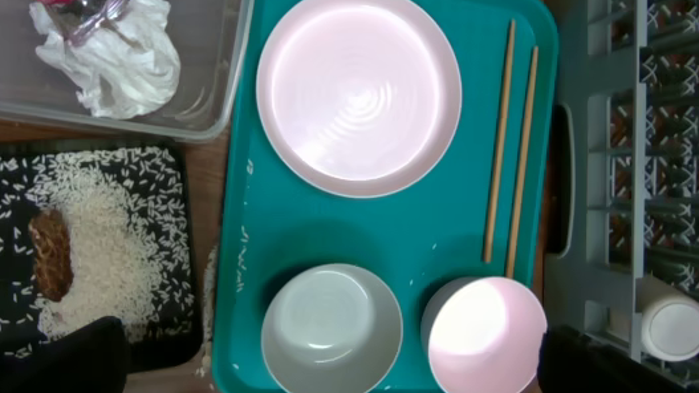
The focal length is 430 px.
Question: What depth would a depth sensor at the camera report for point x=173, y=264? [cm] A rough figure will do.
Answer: 37 centimetres

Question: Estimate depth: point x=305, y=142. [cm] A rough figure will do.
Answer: 39 centimetres

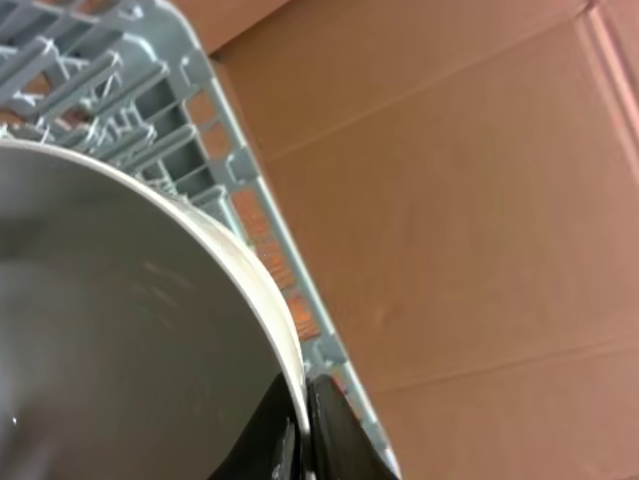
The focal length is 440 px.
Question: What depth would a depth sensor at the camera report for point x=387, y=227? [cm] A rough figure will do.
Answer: 59 centimetres

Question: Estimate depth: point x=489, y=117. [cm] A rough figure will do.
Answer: 53 centimetres

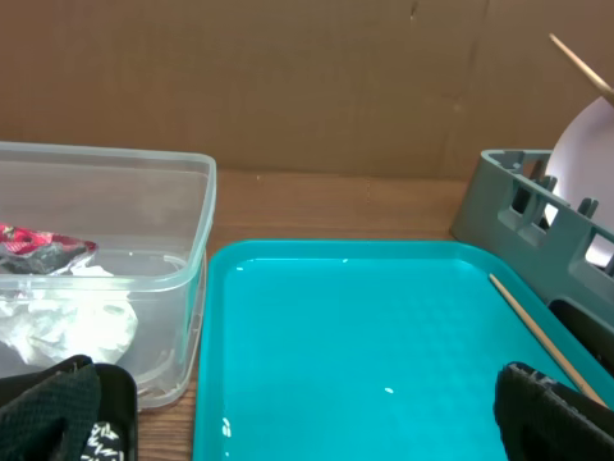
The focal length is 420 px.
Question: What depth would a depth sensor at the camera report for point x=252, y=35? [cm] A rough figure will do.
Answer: 52 centimetres

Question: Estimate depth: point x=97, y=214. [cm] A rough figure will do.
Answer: 37 centimetres

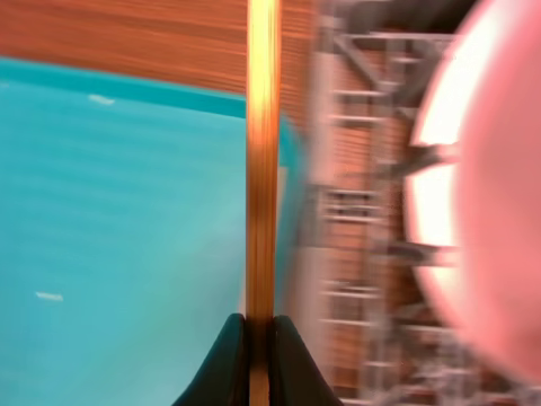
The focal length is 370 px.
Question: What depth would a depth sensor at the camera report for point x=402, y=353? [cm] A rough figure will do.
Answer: 26 centimetres

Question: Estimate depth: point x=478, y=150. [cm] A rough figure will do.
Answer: 18 centimetres

